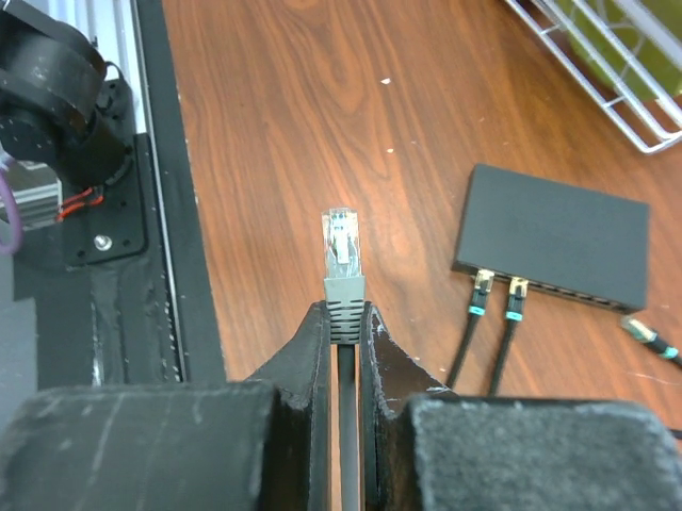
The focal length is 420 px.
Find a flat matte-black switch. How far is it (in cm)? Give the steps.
Position in the image: (554, 224)
Edges: (463, 215), (647, 259)
Apparent size = √((647 − 463)² + (259 − 215)²) = 189 px
Physical size ≈ 15.9 cm
Distance = focal length × physical size / apparent size = 420 × 15.9 / 189 = 35.3 cm
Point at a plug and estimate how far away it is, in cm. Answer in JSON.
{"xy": [341, 240], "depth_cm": 13.1}
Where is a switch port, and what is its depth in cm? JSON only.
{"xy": [577, 293], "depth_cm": 34.4}
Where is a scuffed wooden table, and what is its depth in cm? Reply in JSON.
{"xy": [277, 128], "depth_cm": 42.4}
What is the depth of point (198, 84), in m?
0.442
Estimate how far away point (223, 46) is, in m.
0.461
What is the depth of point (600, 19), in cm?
37.0
